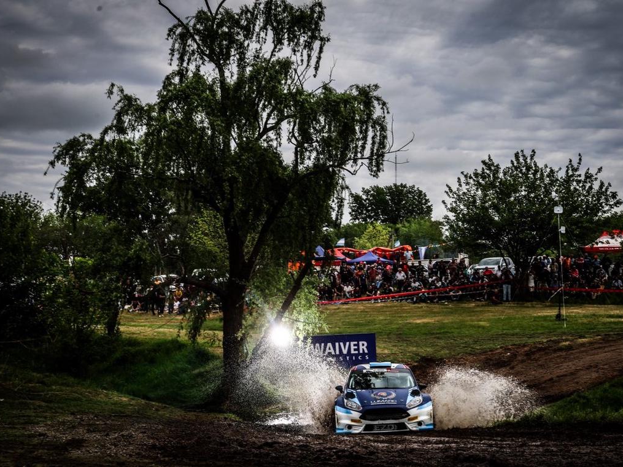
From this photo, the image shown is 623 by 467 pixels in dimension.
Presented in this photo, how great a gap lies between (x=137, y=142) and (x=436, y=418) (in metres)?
11.9

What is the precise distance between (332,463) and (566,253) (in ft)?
155

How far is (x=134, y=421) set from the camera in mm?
14948

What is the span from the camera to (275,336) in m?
20.3

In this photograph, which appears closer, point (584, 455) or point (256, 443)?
point (584, 455)

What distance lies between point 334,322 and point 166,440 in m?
20.1

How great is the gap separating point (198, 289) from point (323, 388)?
5912mm

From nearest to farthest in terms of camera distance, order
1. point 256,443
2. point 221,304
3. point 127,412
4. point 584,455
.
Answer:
point 584,455 → point 256,443 → point 127,412 → point 221,304

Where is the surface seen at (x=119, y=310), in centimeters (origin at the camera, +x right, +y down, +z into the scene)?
(-628, 251, 1991)

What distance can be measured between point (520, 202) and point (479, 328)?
14853 millimetres

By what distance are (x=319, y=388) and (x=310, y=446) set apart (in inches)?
296

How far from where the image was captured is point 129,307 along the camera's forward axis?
26.2 m

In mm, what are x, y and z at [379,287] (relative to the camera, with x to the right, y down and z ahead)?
(4739, 3757, 42301)

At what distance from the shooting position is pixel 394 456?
983 centimetres

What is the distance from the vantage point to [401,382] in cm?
1414

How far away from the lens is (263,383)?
67.3ft

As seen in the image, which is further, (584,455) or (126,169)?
(126,169)

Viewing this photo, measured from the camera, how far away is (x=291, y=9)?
19.4 metres

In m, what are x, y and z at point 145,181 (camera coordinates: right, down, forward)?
(-5.07, -1.57, 18.56)

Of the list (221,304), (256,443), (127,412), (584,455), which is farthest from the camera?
(221,304)

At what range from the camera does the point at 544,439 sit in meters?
11.2

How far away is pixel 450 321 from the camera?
1166 inches
